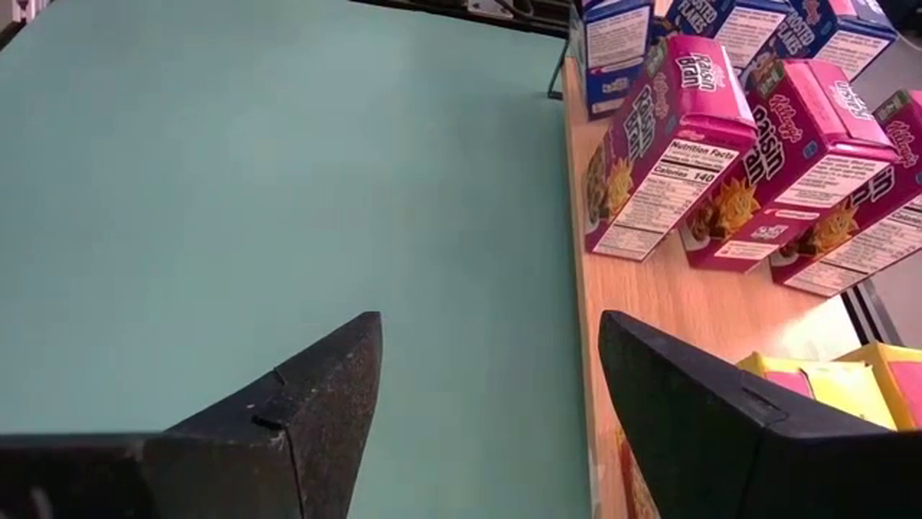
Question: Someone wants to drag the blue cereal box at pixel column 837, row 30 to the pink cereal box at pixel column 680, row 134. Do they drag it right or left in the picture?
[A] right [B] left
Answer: B

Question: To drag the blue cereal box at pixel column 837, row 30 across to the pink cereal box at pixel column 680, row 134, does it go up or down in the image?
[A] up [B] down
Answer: B

